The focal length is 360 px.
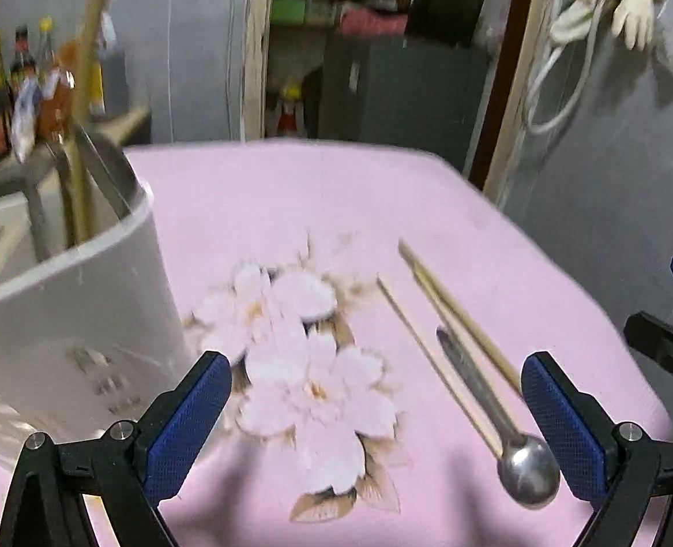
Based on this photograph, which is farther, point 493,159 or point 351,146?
point 493,159

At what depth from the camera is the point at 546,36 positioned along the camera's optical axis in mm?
631

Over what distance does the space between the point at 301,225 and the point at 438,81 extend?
105.0 cm

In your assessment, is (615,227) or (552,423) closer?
(552,423)

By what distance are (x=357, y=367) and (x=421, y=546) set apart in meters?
0.111

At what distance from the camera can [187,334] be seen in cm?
21.3

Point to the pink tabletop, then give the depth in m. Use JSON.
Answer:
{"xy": [278, 200], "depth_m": 0.341}

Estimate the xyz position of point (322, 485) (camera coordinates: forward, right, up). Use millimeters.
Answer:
(148, -9, -101)

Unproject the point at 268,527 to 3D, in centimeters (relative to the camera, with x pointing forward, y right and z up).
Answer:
(13.1, -3.4, -11.7)

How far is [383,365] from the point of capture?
0.211 metres

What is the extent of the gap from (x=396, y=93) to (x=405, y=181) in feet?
2.716

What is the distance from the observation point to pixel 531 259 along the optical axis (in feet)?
0.989

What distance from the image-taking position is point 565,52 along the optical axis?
64.5 cm

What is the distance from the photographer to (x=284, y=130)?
162.5cm

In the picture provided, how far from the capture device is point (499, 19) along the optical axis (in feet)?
2.980

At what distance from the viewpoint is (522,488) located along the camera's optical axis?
14.0cm

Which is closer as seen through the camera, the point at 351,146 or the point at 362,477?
the point at 362,477

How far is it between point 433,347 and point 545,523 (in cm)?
13.5
